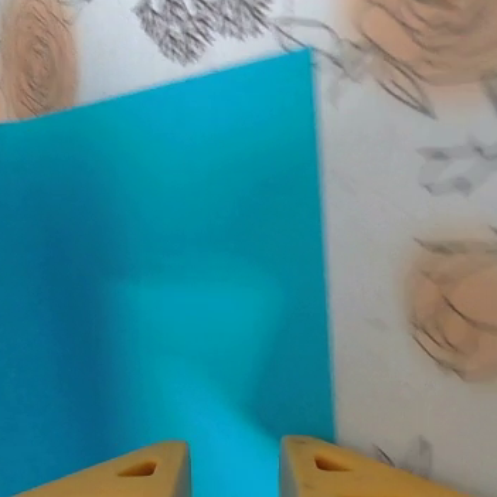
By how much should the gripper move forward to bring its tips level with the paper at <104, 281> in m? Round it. 0.04
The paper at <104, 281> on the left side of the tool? yes
